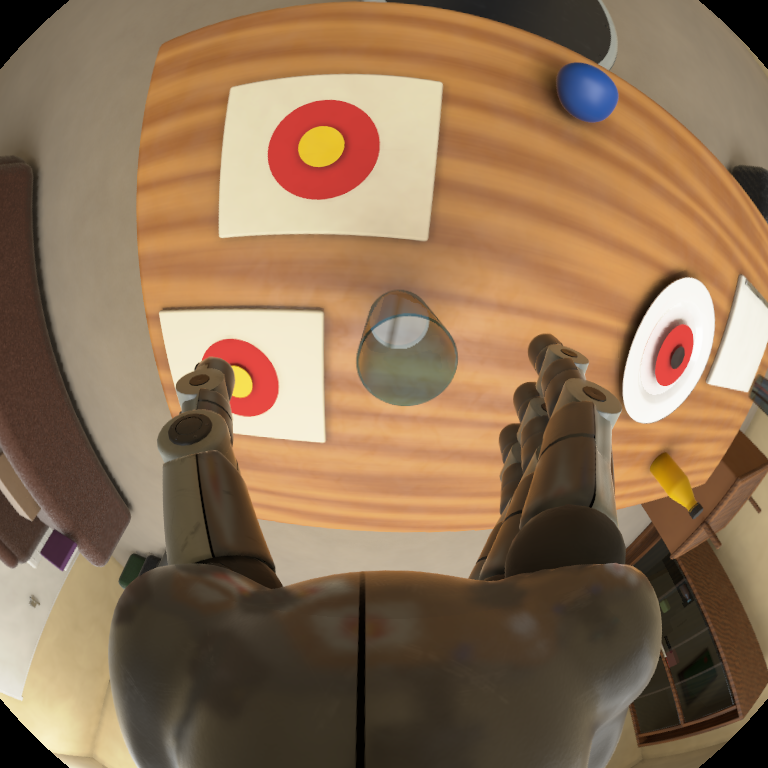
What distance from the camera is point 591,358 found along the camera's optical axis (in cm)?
33.9

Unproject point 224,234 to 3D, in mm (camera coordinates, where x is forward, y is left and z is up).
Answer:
(255, 167, 156)

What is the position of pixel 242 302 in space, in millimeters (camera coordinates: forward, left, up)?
(301, 158, 91)

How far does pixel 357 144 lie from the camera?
0.22 m

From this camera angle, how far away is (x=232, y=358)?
12.78 inches

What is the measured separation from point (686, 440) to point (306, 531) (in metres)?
1.50

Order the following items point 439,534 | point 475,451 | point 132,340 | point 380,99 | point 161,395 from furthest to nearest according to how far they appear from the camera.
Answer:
point 439,534, point 161,395, point 132,340, point 475,451, point 380,99

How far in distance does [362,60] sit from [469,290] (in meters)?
0.28

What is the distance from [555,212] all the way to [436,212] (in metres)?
0.14

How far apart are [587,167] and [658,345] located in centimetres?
28.6

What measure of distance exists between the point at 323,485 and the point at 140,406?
1022 mm

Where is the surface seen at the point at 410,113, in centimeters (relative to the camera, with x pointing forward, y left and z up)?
(20.1, -2.5, 25.6)

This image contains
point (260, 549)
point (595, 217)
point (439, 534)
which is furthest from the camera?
point (439, 534)

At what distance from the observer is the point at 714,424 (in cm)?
42.5

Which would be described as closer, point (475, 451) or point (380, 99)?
point (380, 99)

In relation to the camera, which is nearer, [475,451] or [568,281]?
[568,281]

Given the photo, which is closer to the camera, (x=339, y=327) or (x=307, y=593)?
(x=307, y=593)

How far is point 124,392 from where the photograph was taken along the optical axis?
35.40 inches

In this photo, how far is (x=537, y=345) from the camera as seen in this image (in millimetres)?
139

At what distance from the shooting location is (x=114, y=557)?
6.346 feet

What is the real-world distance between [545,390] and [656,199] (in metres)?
0.40

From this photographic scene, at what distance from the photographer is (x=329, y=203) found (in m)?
0.25

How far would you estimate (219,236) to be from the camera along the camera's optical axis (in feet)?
0.84
